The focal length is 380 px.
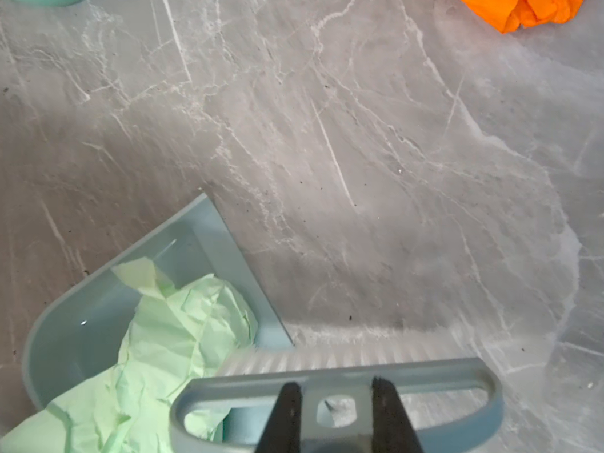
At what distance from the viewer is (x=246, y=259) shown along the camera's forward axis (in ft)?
0.72

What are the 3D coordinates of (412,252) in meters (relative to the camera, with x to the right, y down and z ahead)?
(0.058, 0.012, 0.198)

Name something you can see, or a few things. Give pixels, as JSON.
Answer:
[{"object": "grey-blue brush", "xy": [454, 379]}]

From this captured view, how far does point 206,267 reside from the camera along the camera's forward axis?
22.3 centimetres

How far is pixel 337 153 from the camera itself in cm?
21.3

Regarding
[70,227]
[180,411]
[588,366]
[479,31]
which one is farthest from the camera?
[70,227]

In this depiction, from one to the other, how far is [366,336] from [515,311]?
74 millimetres

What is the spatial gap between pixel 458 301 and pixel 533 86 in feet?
0.38

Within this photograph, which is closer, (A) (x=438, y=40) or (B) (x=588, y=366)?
(B) (x=588, y=366)

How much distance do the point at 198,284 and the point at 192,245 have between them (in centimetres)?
4.1

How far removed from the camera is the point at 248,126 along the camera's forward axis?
8.92 inches

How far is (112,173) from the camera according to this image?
9.60 inches

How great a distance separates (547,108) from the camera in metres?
0.19

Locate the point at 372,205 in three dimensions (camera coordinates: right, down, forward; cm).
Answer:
(3.9, -1.1, 20.5)

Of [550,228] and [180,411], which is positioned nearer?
[180,411]

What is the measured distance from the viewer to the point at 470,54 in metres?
0.20

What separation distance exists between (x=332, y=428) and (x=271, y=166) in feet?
0.52

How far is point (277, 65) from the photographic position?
0.23 m
